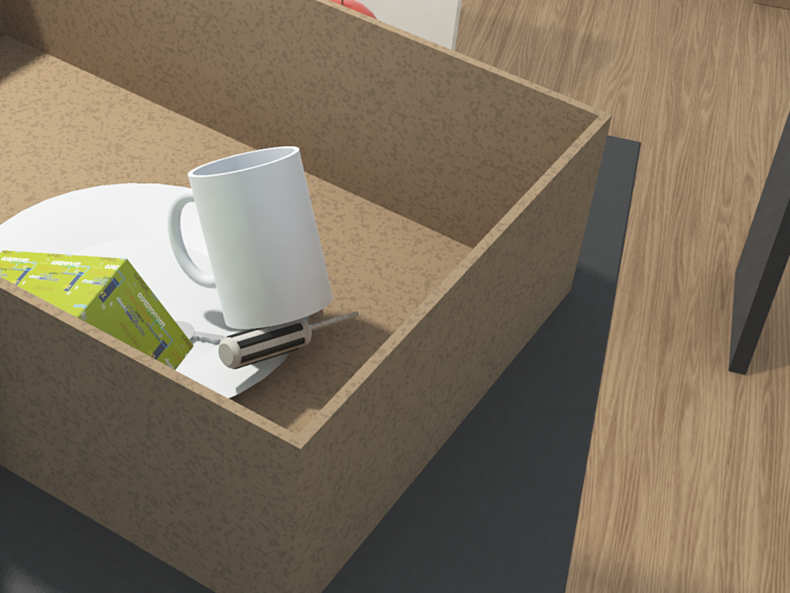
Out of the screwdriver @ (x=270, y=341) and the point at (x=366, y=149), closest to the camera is the screwdriver @ (x=270, y=341).
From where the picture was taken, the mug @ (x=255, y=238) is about 97.6 cm away.
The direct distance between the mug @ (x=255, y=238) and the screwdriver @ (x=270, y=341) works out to 7.5 cm.
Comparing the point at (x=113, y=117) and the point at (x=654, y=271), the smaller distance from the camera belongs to the point at (x=113, y=117).
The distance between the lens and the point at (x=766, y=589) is 207.8 cm.
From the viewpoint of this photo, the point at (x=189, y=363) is 102.5 cm away.
